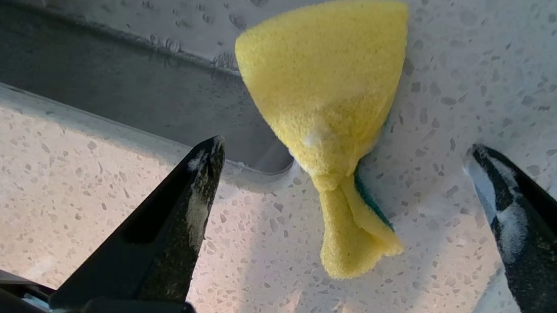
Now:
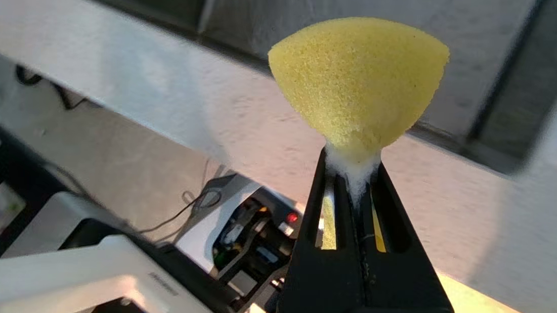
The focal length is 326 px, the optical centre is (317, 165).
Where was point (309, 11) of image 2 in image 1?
out of view
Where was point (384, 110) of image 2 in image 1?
moved
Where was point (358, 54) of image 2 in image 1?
moved
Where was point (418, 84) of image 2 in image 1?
moved
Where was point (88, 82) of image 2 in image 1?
out of view
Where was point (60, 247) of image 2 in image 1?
out of view
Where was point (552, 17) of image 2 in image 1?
out of view
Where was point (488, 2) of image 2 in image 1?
out of view
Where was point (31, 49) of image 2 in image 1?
out of view
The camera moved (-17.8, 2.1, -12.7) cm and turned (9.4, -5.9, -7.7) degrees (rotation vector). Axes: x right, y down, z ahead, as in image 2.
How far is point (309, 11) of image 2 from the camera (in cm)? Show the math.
Match in image 1: out of view, so can't triangulate
Depth by eye: about 52.6 cm
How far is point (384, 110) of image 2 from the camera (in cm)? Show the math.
Match in image 1: it moved, so can't triangulate
Depth by eye: about 9.9 cm
